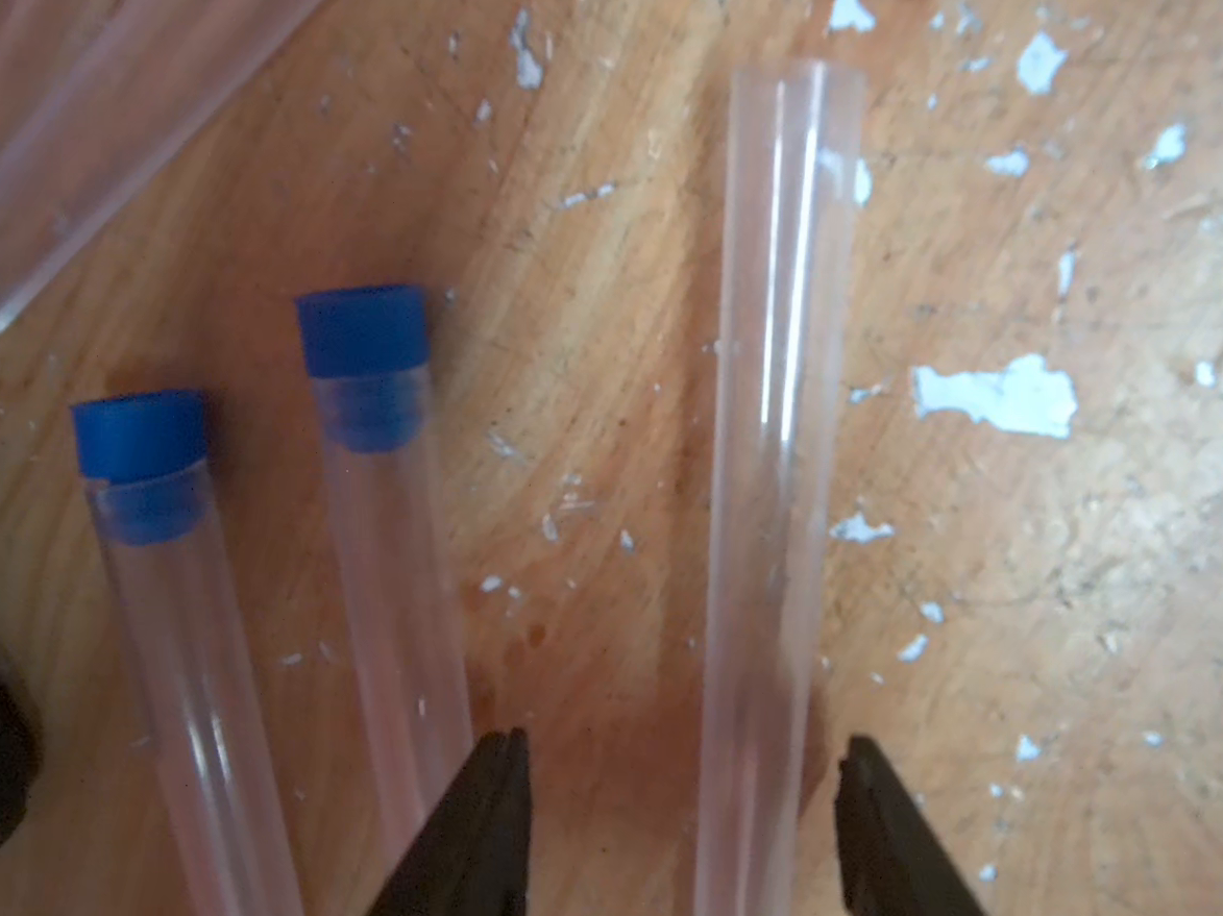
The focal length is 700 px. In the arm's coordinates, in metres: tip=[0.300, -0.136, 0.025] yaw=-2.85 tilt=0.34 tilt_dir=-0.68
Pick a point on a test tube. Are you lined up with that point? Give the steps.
Test tube: pixel (793, 108)
Where the gripper would land: (707, 716)
Gap right in the image ≈ 0.012 m
Gap up in the image ≈ 0.081 m
Image right, in the arm's axes = (cos(yaw), sin(yaw)) = (cos(-2.85), sin(-2.85)) = (-0.958, -0.287)
Image up, in the arm's axes = (-sin(yaw), cos(yaw)) = (0.287, -0.958)
Move = gap right · image right + gap up · image up = 0.012 · (-0.958, -0.287) + 0.081 · (0.287, -0.958) = (0.012, -0.081) m
Target = tip + move = (0.300, -0.136) + (0.012, -0.081) = (0.312, -0.217) m
Distance to move = √(0.012² + (-0.081)²) = 0.082 m
Lined up (within 0.02 m)? 0.082 ≥ 0.02, so no
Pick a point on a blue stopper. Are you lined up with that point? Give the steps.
Blue stopper: pixel (140, 435)
Where the gripper would land: (707, 716)
Gap right in the image ≈ -0.081 m
Gap up in the image ≈ 0.041 m
Image right, in the arm's axes = (cos(yaw), sin(yaw)) = (cos(-2.85), sin(-2.85)) = (-0.958, -0.287)
Image up, in the arm's axes = (-sin(yaw), cos(yaw)) = (0.287, -0.958)
Move = gap right · image right + gap up · image up = -0.081 · (-0.958, -0.287) + 0.041 · (0.287, -0.958) = (0.089, -0.016) m
Target = tip + move = (0.300, -0.136) + (0.089, -0.016) = (0.389, -0.152) m
Distance to move = √(0.089² + (-0.016)²) = 0.090 m
Lined up (within 0.02 m)? 0.090 ≥ 0.02, so no
